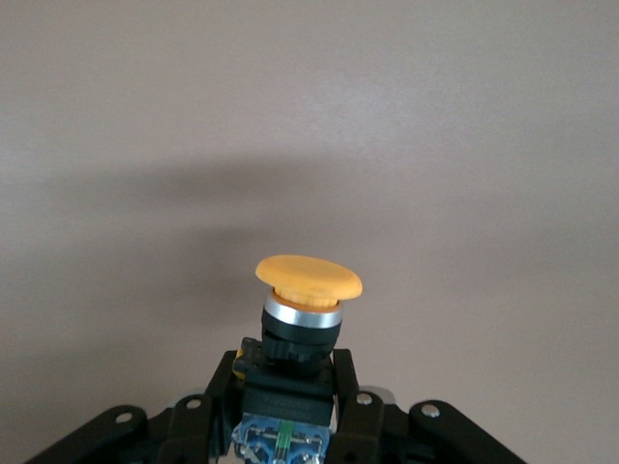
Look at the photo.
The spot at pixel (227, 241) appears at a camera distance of 30.6 centimetres.
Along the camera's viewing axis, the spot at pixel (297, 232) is 30.6 centimetres out.
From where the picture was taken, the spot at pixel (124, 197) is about 29.5 centimetres away.
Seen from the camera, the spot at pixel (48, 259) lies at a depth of 30.3 centimetres.
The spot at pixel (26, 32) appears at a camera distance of 26.6 centimetres.
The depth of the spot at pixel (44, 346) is 32.0 centimetres.
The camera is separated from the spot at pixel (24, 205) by 29.3 centimetres.
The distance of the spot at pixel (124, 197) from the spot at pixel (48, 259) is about 8.4 centimetres.
